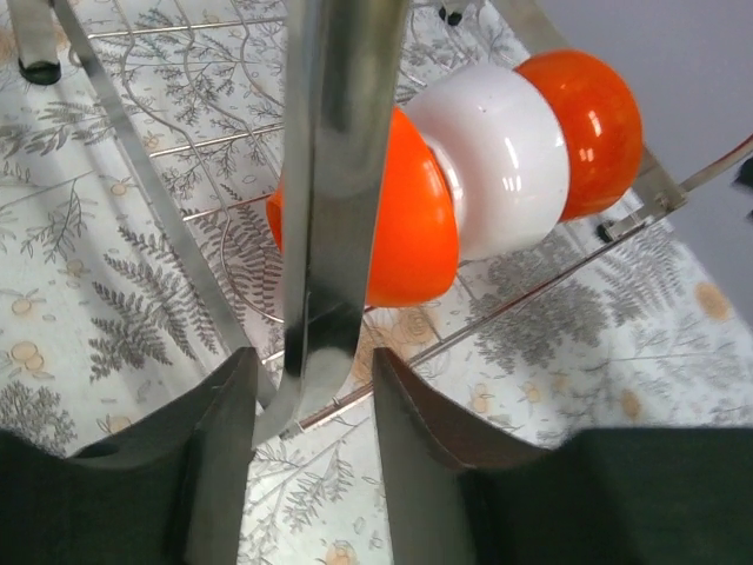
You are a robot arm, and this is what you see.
Q1. Do I correct left or right to get aligned with the orange bowl at (584, 88)?
A1. Right.

Q2. How far does the arm still need to advance before the fingertips are even with the orange bowl at (584, 88), in metres?
A2. 0.167 m.

